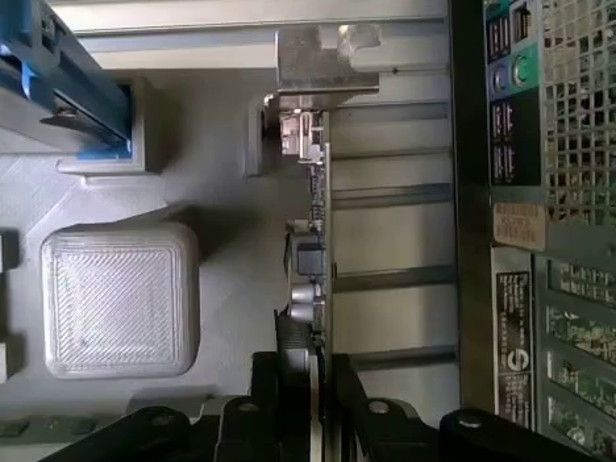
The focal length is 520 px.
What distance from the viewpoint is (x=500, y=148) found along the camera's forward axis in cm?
22.9

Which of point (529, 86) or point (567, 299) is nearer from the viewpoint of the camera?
point (529, 86)

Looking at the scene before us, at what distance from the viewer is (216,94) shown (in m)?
0.232

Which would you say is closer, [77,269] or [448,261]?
[77,269]

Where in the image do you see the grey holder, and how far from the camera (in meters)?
(190, 186), 0.232 meters

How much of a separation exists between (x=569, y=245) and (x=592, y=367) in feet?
0.292

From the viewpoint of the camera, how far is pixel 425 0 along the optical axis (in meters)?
0.247

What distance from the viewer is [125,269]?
93 mm

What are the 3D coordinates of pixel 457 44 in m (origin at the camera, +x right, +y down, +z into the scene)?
(0.066, -0.083, 0.233)

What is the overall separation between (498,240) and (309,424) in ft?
0.455

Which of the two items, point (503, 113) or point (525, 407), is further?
point (525, 407)

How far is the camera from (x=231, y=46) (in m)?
0.236

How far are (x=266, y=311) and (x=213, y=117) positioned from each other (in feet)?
0.303

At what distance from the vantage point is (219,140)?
0.233 metres

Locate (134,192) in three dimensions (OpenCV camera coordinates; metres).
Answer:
(-0.078, -0.017, 0.229)

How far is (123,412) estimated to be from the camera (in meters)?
0.231

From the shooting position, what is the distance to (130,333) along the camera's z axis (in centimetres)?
9.5

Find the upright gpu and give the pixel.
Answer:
[313,216]

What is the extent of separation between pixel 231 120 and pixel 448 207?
112mm
